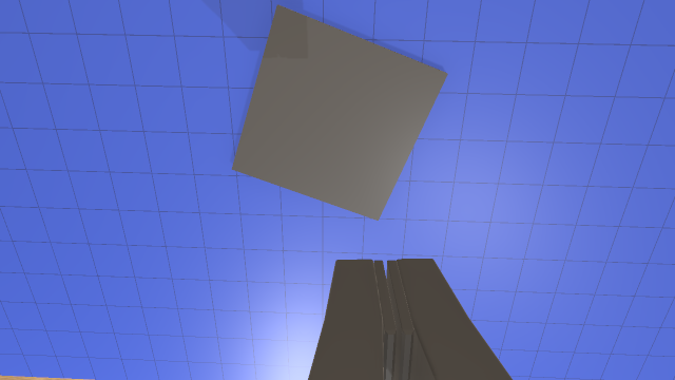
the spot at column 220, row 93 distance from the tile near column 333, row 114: 50 mm.
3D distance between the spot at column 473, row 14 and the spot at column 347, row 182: 85 mm.
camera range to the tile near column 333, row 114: 166 mm.
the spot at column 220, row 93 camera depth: 169 mm.
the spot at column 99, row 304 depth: 220 mm.
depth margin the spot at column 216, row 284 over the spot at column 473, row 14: 58 mm.
